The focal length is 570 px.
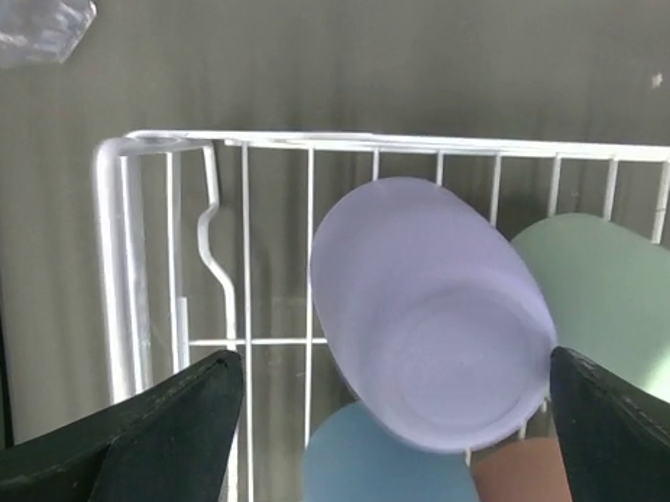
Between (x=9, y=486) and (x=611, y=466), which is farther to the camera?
(x=611, y=466)

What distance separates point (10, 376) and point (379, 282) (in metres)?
0.23

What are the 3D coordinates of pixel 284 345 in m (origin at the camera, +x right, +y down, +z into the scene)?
(-0.026, 0.049, 0.295)

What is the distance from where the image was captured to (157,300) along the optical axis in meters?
0.29

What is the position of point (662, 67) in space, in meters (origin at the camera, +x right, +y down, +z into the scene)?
(0.165, -0.093, 0.276)

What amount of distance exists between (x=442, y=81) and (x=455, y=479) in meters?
0.18

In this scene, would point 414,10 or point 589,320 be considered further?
point 414,10

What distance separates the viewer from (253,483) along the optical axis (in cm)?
30.9

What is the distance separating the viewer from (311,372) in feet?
0.98

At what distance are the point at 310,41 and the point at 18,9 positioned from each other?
12.3cm

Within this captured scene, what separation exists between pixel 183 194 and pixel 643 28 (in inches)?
9.41

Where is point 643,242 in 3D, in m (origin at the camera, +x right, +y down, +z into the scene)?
(0.117, -0.004, 0.205)

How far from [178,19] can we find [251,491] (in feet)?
0.78

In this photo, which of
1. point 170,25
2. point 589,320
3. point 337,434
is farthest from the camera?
point 170,25

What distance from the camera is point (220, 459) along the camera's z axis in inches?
5.23

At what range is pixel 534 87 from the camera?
0.28 meters

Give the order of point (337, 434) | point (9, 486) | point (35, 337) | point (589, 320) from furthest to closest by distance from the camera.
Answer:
point (35, 337) → point (337, 434) → point (589, 320) → point (9, 486)

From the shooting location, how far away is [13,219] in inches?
10.86

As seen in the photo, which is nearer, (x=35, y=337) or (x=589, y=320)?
(x=589, y=320)

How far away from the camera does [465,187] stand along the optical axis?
28.4 centimetres

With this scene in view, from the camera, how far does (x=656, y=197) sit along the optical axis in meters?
0.29

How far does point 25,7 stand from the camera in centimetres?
25.8

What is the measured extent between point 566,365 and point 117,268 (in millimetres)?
133
